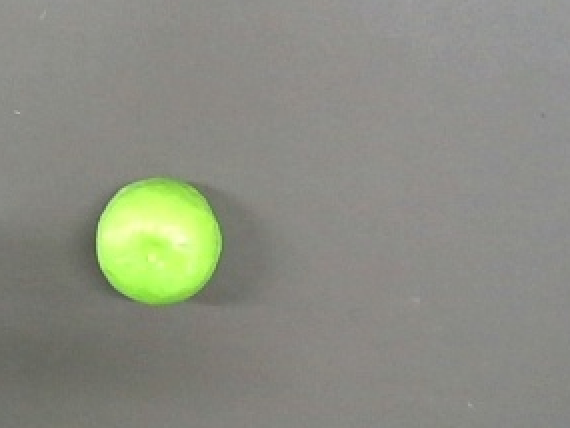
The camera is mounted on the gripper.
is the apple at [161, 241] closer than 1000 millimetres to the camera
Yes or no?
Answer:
Yes.
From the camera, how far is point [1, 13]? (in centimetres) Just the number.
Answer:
48.1
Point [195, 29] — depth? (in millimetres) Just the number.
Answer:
487
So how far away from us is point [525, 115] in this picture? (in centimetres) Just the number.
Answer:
50.5
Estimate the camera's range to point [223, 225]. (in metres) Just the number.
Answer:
0.515
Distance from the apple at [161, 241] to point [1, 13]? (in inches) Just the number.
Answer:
7.2
